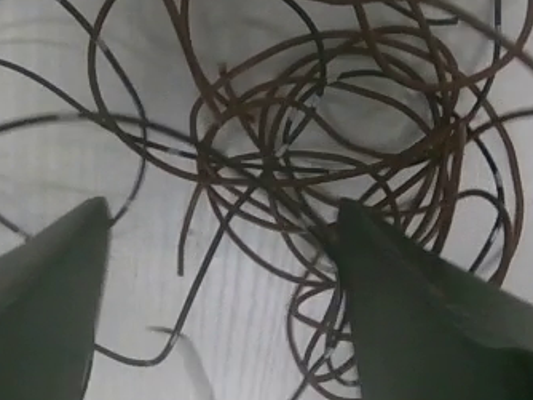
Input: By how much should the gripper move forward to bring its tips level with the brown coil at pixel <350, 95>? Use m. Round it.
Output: 0.03 m.
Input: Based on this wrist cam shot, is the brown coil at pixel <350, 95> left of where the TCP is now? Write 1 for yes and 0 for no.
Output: 0
